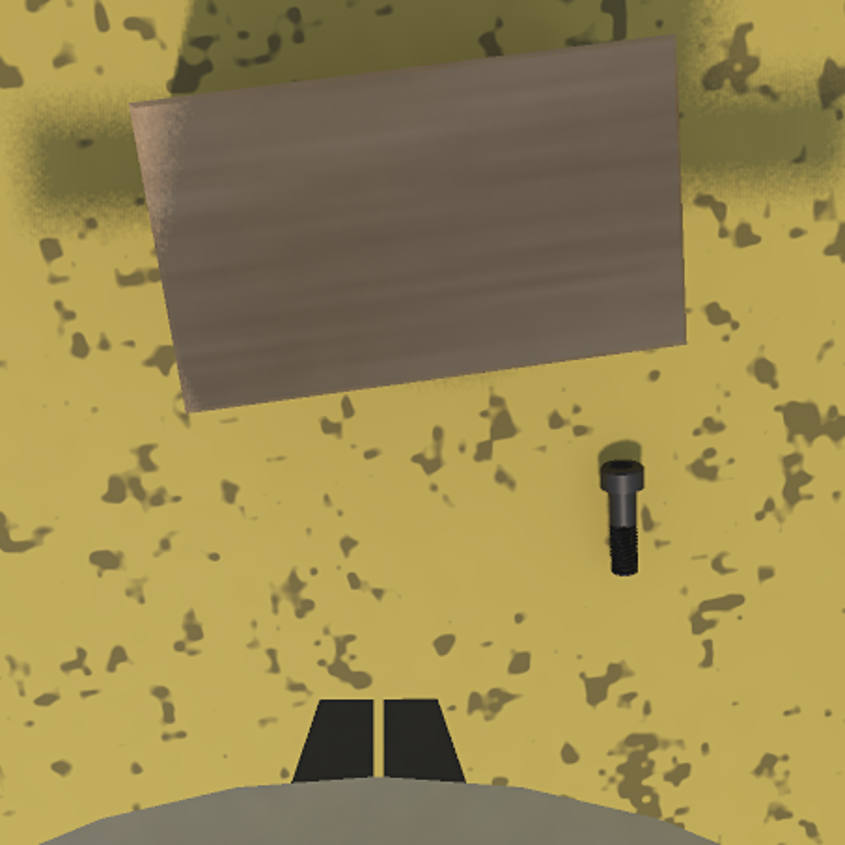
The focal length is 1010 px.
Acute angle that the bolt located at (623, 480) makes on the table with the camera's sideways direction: 85 deg
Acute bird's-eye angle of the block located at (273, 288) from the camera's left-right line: 6 deg
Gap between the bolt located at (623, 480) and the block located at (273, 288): 2.8 centimetres
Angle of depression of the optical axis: 73 deg
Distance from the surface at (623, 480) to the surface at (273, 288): 7.6 centimetres
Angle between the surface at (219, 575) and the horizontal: 0 deg
